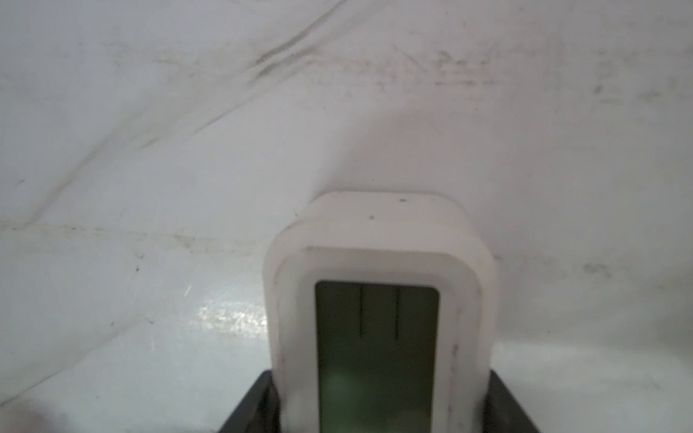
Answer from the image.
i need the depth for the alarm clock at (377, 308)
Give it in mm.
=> 76 mm
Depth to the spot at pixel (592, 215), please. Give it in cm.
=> 8.9 cm
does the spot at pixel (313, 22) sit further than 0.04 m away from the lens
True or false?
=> true
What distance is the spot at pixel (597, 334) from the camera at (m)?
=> 0.098 m
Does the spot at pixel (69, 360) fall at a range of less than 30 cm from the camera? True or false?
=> true
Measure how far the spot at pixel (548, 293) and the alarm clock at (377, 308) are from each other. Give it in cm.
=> 5.8 cm
